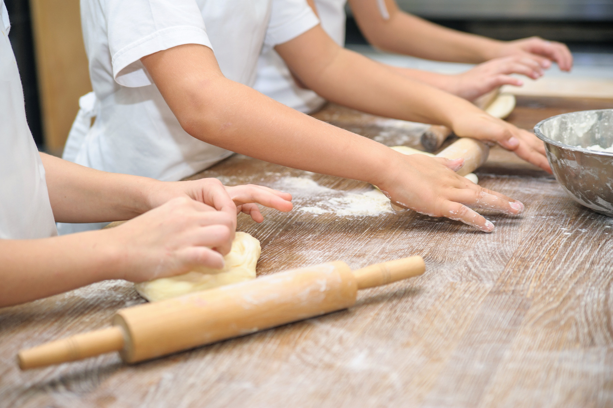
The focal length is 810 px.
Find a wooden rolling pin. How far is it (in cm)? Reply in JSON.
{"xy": [222, 311], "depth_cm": 73.2}
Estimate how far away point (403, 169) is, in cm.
95.6
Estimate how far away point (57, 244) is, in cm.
76.6
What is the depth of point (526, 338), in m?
0.748
